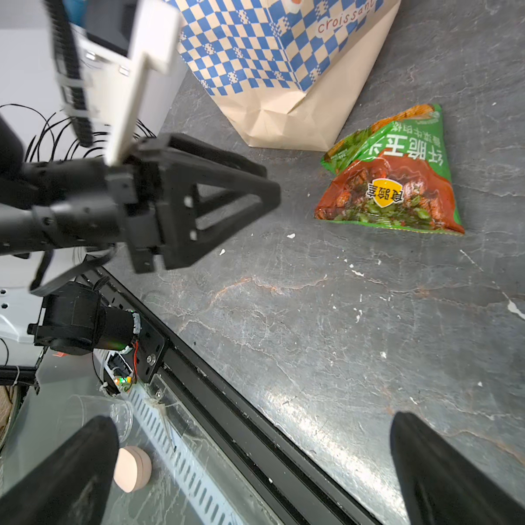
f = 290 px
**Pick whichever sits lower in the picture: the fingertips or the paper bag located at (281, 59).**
the fingertips

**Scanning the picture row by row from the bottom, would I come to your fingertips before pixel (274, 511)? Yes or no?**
no

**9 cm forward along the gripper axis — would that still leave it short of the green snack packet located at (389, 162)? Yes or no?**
yes

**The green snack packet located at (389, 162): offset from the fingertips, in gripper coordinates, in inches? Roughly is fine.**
right 5 in; up 2 in; forward 8 in

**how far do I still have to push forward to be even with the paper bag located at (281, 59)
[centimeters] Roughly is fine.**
~27 cm

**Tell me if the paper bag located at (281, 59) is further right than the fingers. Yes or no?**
yes

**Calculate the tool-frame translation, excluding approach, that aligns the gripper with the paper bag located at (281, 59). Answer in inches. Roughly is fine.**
right 1 in; up 5 in

